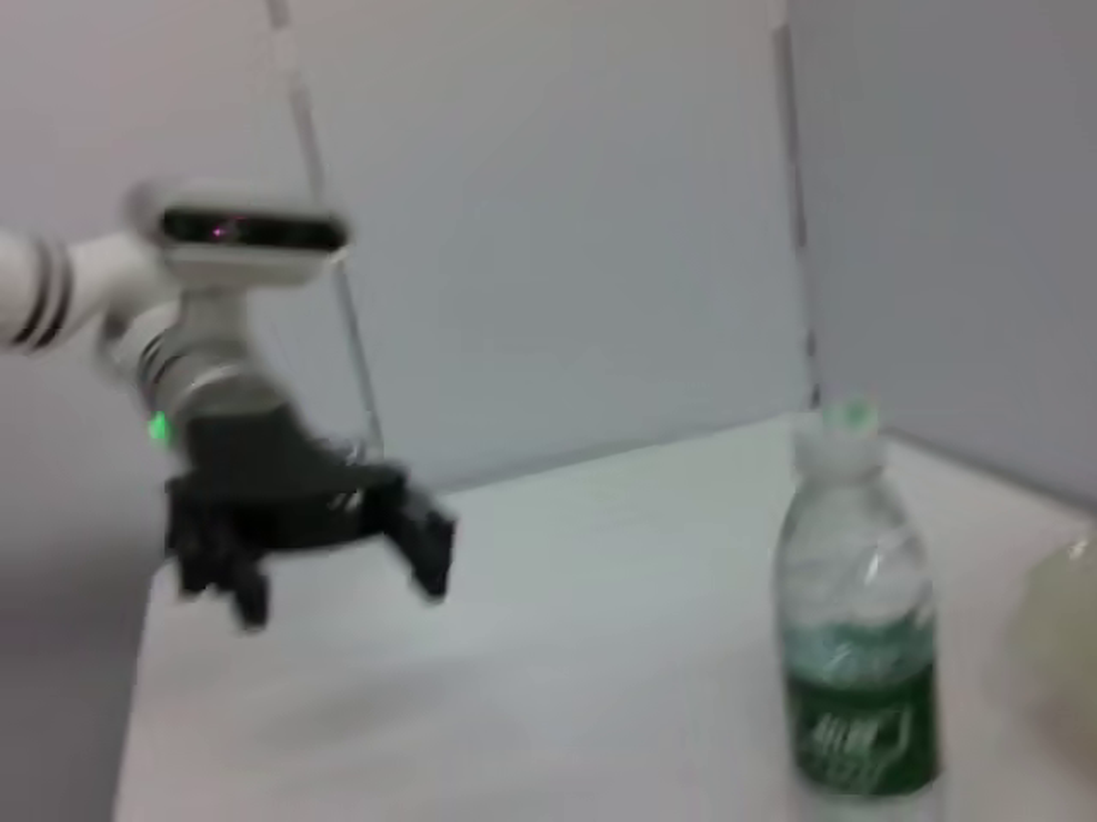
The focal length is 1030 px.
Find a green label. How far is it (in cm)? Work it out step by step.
Location: (863, 740)
Endpoints: (792, 739), (935, 728)
Size in pixels = √((935 - 792)² + (739 - 728)²) = 143 px
Physical size ≈ 5.4 cm
Depth = focal length × physical size / size in pixels = 1030 × 5.4 / 143 = 38.9 cm
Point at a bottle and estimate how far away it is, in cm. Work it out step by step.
Location: (854, 586)
Endpoints: (779, 615), (935, 610)
Size in pixels = √((935 - 779)² + (615 - 610)²) = 156 px
Physical size ≈ 5.6 cm
Depth = focal length × physical size / size in pixels = 1030 × 5.6 / 156 = 37.0 cm
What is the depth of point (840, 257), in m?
0.890
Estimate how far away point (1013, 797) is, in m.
0.432
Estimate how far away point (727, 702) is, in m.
0.527
